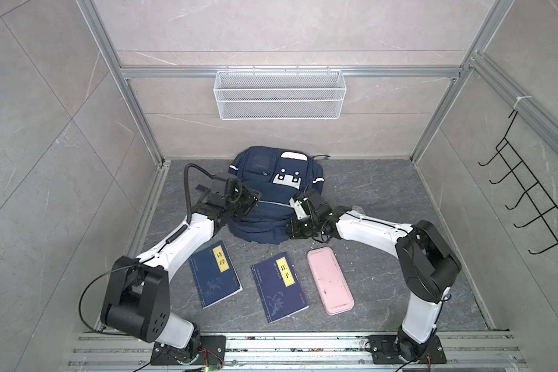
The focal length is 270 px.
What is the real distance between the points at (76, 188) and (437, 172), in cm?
129.4
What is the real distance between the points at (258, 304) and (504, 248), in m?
0.733
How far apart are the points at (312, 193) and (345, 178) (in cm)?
46.8
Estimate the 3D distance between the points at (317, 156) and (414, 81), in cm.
47.2
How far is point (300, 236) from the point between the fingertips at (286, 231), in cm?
10.6
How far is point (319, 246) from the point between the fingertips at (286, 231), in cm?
13.3
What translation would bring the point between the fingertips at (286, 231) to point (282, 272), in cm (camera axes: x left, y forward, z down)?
1.7, -5.1, 12.5
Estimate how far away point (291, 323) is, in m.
0.801
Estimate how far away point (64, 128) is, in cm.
71.5
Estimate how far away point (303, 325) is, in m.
0.795
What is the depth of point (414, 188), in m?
1.136
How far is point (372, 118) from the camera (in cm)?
111.0
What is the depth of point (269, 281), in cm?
86.8
